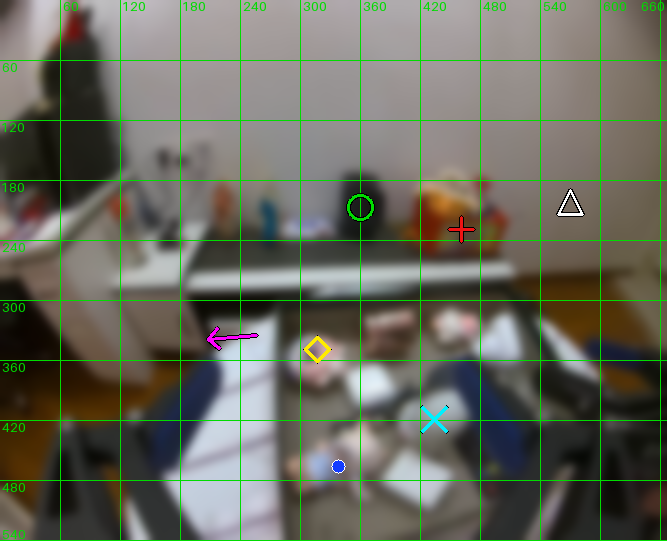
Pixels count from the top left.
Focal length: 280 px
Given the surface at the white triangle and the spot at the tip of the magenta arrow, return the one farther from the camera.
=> surface at the white triangle
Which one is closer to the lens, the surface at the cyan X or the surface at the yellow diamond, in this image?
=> surface at the cyan X
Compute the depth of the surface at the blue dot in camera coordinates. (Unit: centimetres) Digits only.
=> 18.2
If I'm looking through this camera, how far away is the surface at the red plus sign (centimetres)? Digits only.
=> 93.0
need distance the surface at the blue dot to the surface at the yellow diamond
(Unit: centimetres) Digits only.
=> 11.9
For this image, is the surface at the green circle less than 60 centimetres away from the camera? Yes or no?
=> no
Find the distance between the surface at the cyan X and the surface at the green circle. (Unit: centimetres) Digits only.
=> 84.5
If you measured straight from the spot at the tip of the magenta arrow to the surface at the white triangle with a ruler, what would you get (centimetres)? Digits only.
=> 194.8
